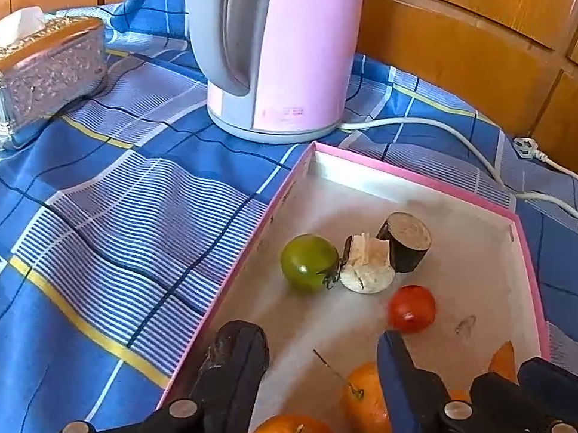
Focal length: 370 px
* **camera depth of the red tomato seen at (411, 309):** 20 cm
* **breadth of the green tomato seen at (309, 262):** 3 cm
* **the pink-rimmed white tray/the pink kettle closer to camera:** the pink kettle
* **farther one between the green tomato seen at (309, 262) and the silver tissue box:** the silver tissue box
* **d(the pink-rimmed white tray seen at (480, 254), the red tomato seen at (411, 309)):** 11 cm
